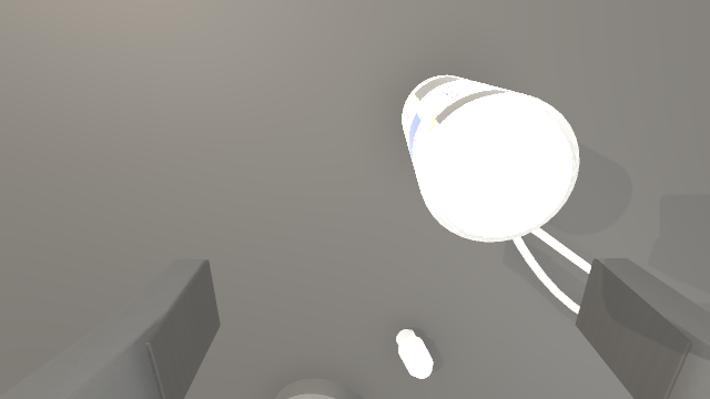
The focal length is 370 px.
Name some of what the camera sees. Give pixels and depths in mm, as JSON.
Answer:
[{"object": "can", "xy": [488, 157], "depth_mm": 120}, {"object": "plug", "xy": [414, 354], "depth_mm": 296}]

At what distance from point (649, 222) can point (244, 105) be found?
29.8cm

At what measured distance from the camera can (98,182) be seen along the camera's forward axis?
0.928 ft

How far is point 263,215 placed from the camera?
283mm

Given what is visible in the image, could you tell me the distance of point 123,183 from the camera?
0.282m

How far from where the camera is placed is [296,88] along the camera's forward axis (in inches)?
9.71

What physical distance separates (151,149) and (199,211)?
0.056 m

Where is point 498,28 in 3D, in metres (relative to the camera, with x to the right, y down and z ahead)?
(0.088, -0.105, 0.225)

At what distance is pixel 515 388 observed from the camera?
1.073 ft

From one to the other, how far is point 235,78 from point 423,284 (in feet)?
0.681

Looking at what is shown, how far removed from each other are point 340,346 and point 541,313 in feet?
0.560

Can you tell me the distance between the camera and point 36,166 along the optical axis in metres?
0.282

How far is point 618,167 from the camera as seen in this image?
0.251 meters

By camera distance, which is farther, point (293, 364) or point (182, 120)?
point (293, 364)

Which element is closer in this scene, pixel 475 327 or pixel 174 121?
pixel 174 121

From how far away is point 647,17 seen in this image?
0.218 m

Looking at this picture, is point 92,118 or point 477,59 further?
point 92,118

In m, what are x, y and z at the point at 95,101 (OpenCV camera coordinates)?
(-0.183, -0.069, 0.260)
